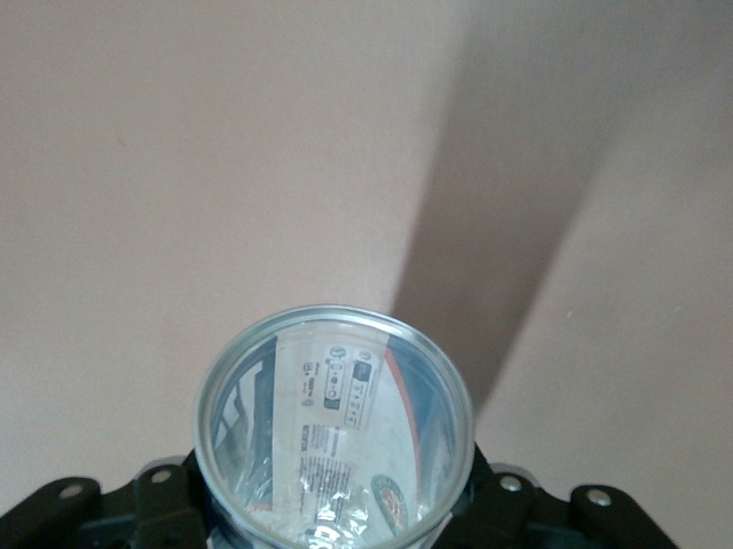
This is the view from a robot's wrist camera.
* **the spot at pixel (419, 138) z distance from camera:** 9.1 in
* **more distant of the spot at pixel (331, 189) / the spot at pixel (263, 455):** the spot at pixel (331, 189)
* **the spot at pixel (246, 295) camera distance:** 12.1 in
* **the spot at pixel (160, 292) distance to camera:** 12.9 in
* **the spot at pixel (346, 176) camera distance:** 9.9 in
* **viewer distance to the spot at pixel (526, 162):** 8.7 in
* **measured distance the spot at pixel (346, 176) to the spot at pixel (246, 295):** 4.5 in
